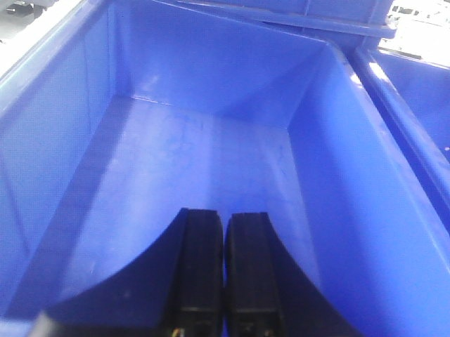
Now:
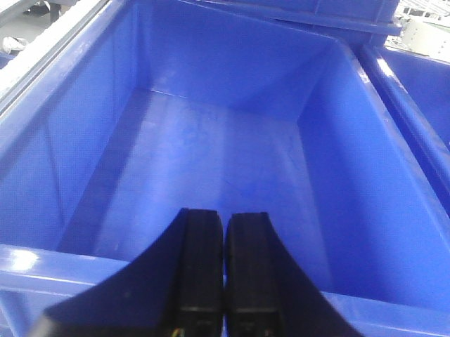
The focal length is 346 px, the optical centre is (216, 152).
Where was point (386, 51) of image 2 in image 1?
[379, 55]
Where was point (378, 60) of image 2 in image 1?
[371, 64]
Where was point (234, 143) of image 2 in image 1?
[221, 153]
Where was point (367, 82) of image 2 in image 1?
[359, 87]
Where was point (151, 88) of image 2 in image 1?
[132, 95]
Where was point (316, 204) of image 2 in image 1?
[309, 220]
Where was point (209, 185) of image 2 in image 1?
[193, 202]
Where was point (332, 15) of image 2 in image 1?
[322, 16]
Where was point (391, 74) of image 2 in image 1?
[385, 79]
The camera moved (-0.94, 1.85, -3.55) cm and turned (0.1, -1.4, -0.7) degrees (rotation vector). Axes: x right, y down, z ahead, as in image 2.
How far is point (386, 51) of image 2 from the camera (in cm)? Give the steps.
Same point in image 1: (379, 55)
Lens distortion: small
With the camera's turn undone = (379, 55) rotated by (-0.1, 1.4, 0.7) degrees = (391, 57)
Parallax in y = 57 - 51 = 6 px, too small to triangulate
Depth ≈ 57.8 cm
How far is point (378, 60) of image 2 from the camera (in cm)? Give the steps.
Same point in image 1: (371, 64)
Lens distortion: small
With the camera's turn undone = (371, 64) rotated by (-0.1, 1.4, 0.7) degrees = (382, 66)
Parallax in y = 66 - 60 = 6 px, too small to triangulate
Depth ≈ 53.8 cm
